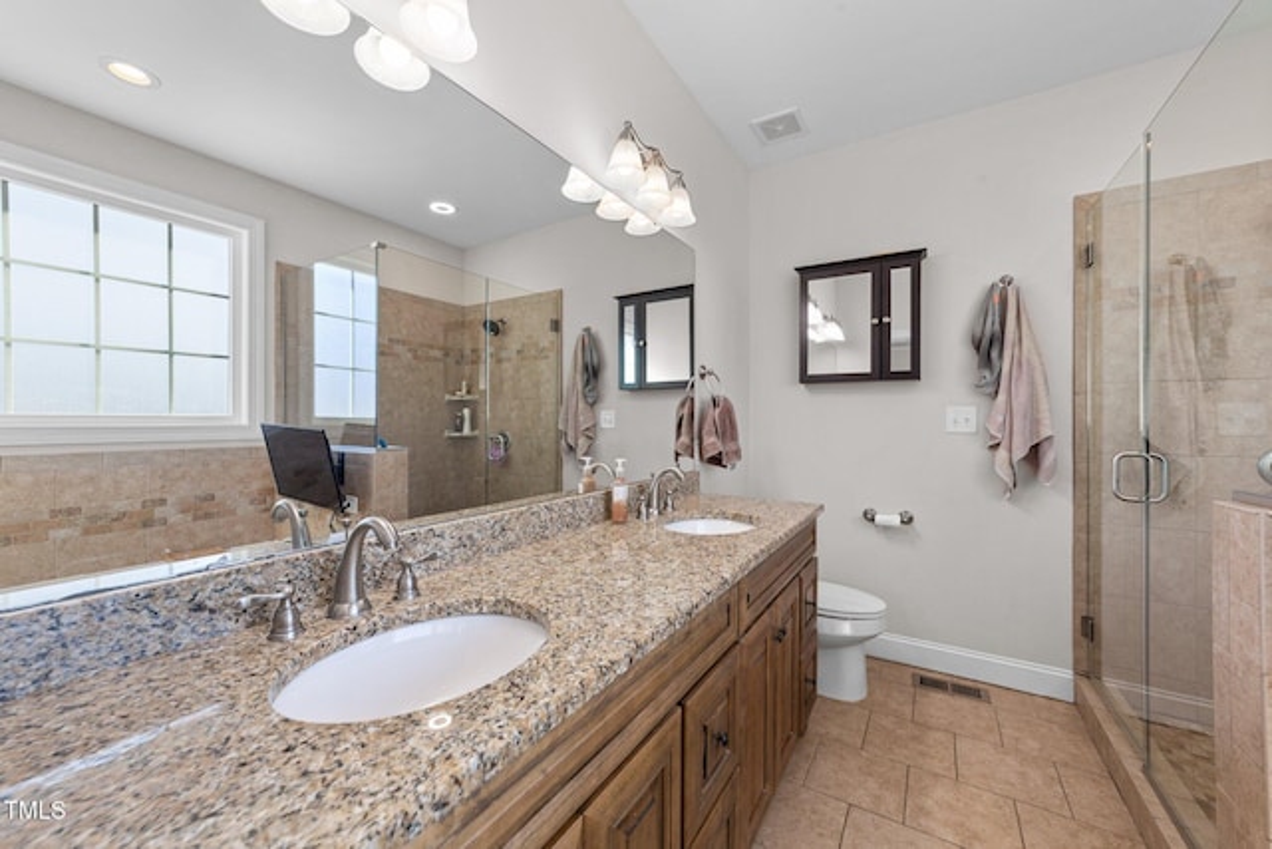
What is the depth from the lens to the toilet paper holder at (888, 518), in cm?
239.6
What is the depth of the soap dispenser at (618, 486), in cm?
164.3
